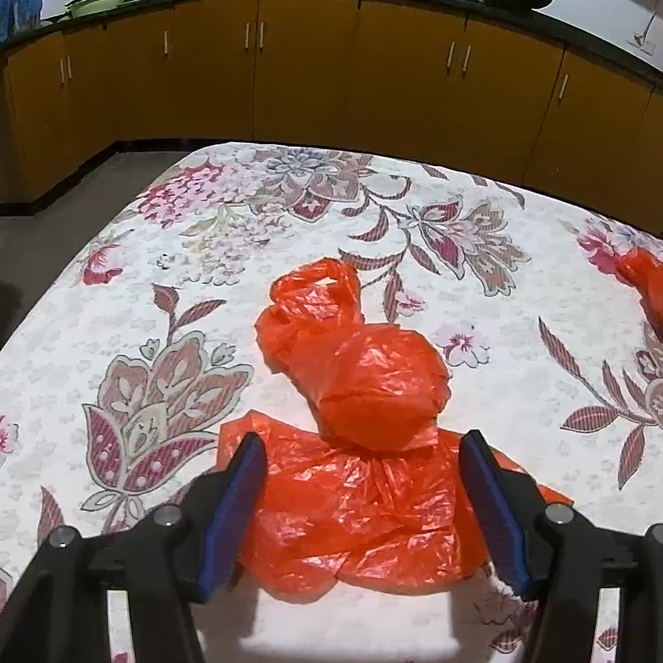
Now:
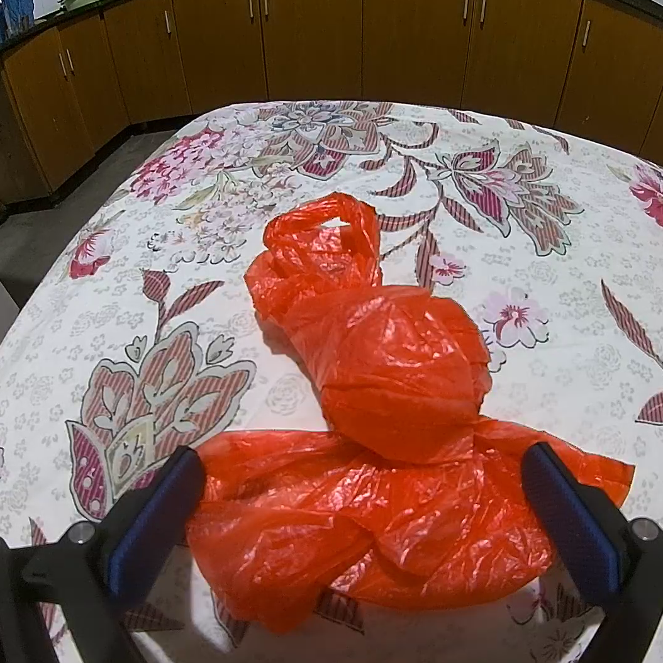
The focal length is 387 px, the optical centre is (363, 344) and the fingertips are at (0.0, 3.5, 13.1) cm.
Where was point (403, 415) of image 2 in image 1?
[380, 416]
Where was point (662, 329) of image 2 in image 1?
[590, 358]
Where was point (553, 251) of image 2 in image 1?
[499, 293]
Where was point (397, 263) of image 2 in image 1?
[369, 296]
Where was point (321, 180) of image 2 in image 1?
[309, 222]
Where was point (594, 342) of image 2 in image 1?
[527, 365]
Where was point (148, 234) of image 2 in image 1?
[157, 254]
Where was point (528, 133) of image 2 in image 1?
[490, 189]
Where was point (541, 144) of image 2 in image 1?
[500, 200]
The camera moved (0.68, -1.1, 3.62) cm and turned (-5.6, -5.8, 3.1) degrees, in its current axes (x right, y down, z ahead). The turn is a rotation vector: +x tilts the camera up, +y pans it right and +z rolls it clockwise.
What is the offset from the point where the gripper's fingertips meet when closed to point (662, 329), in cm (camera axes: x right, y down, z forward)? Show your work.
Match in image 1: (590, 358)
Lens distortion: too large to triangulate
Depth by eye ≈ 14.2 cm
Right of the camera ≈ 14.0 cm
Down from the camera ≈ -0.7 cm
Offset = (right, down, depth) − fingertips = (14.0, -0.7, 14.2) − (0.0, 3.5, 13.1) = (14.0, -4.2, 1.1) cm
Is that point where the fingertips would close? no
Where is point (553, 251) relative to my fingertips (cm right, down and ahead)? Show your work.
Match in image 1: (499, 293)
Lens distortion: too large to triangulate
Depth by eye ≈ 16.9 cm
Right of the camera ≈ 9.3 cm
Down from the camera ≈ -4.5 cm
Offset = (right, down, depth) − fingertips = (9.3, -4.5, 16.9) − (0.0, 3.5, 13.1) = (9.3, -8.0, 3.8) cm
Is that point where the fingertips would close? no
